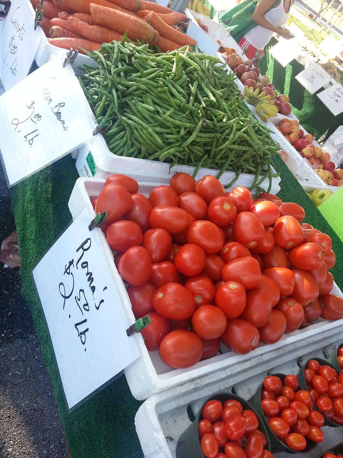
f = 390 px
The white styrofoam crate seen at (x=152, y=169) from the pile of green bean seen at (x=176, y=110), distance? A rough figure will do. 0.15 m
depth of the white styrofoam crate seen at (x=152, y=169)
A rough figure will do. 0.82 m
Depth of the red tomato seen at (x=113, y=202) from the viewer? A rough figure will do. 0.64 m
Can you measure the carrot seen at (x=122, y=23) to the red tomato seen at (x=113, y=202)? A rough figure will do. 0.67 m
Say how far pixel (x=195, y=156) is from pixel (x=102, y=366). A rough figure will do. 0.50 m
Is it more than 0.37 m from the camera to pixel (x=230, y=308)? yes
